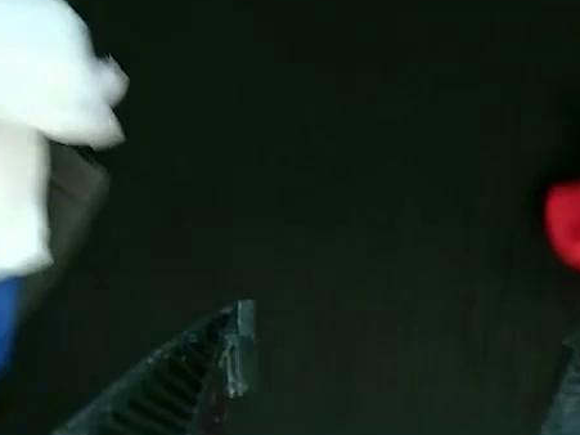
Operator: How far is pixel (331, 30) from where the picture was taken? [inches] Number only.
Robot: 11.3
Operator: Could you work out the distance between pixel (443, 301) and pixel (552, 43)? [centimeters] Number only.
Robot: 13.1
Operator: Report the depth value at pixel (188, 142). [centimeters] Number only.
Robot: 29.3
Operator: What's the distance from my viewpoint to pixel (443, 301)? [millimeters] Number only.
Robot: 273
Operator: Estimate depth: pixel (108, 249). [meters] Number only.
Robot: 0.293
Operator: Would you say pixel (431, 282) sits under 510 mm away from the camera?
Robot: Yes.
